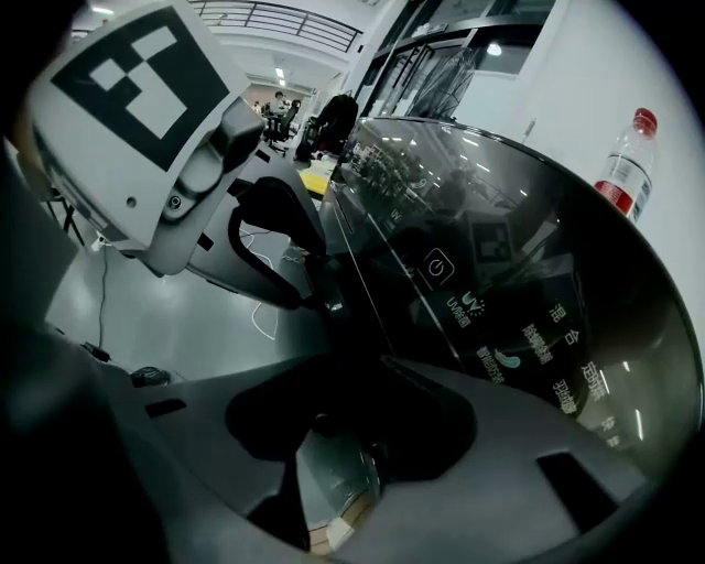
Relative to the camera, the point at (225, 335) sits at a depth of 63.5cm.
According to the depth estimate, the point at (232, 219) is 8.3cm from the camera.
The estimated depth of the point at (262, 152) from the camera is 9.2cm.
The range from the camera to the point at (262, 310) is 78.8cm.
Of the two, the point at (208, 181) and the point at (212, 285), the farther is the point at (212, 285).
